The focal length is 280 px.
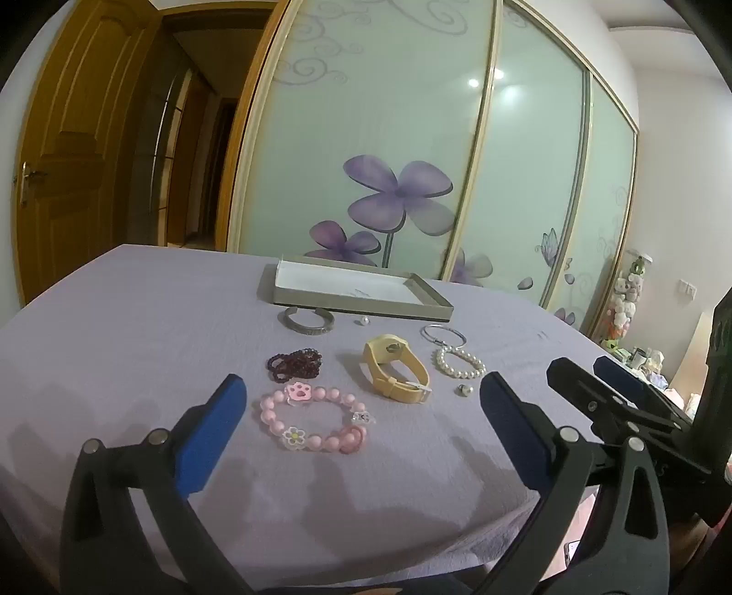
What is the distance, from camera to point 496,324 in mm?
517

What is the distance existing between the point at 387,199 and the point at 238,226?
520 millimetres

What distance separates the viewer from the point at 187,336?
0.863 ft

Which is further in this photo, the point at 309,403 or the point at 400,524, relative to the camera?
the point at 309,403

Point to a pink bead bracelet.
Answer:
[316,419]

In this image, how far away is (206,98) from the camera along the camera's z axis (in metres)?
2.489

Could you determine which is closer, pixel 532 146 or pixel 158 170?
pixel 532 146

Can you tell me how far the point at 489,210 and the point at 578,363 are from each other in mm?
847

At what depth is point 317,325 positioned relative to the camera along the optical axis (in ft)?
1.194

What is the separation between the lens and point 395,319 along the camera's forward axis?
43.6cm

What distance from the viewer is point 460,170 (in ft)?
3.167

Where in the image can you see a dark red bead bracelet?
(293, 363)

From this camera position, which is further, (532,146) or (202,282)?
(532,146)

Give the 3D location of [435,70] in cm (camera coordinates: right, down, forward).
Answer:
(26.2, -85.7, 76.9)

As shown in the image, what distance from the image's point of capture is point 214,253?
1.781 ft

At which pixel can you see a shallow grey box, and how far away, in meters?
(357, 306), 0.417 meters

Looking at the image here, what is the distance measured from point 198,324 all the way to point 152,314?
0.232ft

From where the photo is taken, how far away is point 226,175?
0.746 m

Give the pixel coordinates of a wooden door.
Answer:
(69,151)

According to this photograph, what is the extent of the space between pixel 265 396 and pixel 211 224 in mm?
3808

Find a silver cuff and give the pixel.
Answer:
(308, 320)

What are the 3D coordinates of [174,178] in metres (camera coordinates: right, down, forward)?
(-2.051, -1.294, 2.311)

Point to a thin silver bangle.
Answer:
[443,334]
